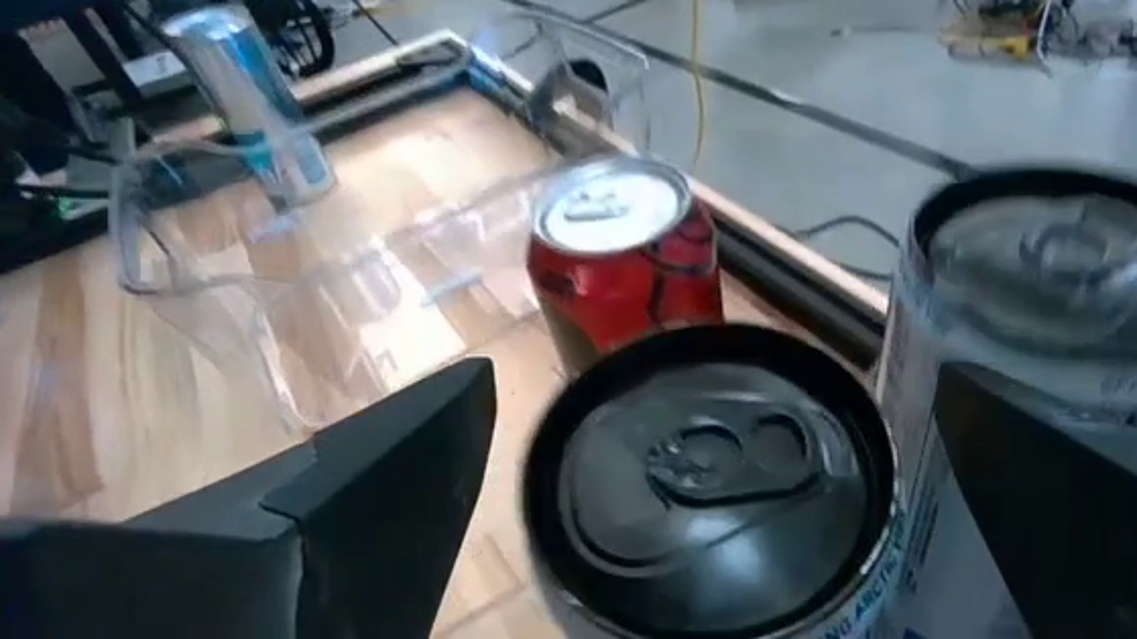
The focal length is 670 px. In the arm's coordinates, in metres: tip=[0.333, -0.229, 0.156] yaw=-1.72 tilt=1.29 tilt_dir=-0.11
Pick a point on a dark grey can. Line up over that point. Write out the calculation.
Dark grey can: at (704, 467)
Going straight down, the gripper lands at: (717, 389)
Error right in the image ≈ -0.004 m
Error up in the image ≈ -0.016 m
Image right, in the arm's axes = (cos(yaw), sin(yaw)) = (cos(-1.72), sin(-1.72)) = (-0.149, -0.989)
Image up, in the arm's axes = (-sin(yaw), cos(yaw)) = (0.989, -0.149)
Move = error right × image right + error up × image up = -0.004 × (-0.149, -0.989) + (-0.016) × (0.989, -0.149) = (-0.015, 0.006) m
Goal = tip + move = (0.333, -0.229) + (-0.015, 0.006) = (0.318, -0.223) m
Distance to move = √((-0.015)² + 0.006²) = 0.016 m
Lined up before moving (within 0.02 m)? 0.016 < 0.02, so yes
